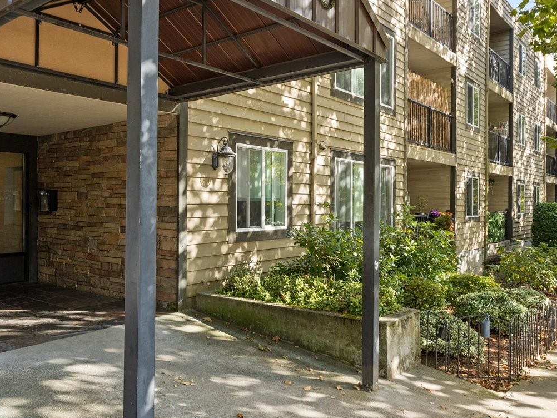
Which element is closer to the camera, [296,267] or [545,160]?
[296,267]

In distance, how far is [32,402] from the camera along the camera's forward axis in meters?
3.67

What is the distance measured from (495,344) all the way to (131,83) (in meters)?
6.75

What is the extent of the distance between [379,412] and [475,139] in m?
13.7

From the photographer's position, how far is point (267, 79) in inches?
208

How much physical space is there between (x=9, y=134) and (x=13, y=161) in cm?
47

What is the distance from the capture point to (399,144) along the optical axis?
1179 centimetres

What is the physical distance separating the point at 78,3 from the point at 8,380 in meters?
3.40

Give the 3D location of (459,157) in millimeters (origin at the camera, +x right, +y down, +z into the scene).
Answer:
(5261, -1547, 14990)

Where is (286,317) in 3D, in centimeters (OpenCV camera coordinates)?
(7, 127, 586)

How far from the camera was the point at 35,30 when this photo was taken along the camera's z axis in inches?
191

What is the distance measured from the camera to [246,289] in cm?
667

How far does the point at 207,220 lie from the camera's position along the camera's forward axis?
23.3 feet

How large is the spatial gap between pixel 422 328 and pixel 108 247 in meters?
4.56

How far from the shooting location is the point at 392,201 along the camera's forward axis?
1156 centimetres

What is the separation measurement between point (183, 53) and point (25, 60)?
166 cm

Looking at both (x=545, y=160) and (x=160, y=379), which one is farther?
(x=545, y=160)

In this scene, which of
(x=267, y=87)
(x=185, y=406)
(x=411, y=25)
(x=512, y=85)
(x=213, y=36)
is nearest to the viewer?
(x=185, y=406)

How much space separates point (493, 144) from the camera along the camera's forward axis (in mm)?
18169

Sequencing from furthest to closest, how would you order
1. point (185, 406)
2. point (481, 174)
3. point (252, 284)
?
point (481, 174), point (252, 284), point (185, 406)

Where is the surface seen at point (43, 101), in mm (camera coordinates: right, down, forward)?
(-2848, -1302, 5639)

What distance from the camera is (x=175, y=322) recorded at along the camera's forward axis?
20.3 ft

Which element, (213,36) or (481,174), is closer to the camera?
(213,36)
